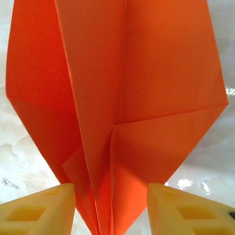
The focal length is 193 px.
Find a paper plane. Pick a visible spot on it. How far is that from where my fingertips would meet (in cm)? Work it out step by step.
Where the fingertips would meet: pixel (111, 192), depth ≈ 9.3 cm
Paper plane: pixel (115, 98), depth ≈ 10.0 cm
Ahead = object depth − fingertip depth = 10.0 − 9.3 = 0.7 cm
Right of the fingertips ≈ 0.2 cm
Down from the fingertips ≈ -4.6 cm
Distance = √(ahead² + right² + down²) = √(0.7² + 0.2² + (-4.6)²) = 4.7 cm
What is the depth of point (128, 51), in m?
0.100
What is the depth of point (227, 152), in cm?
10.4
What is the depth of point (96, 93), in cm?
8.3
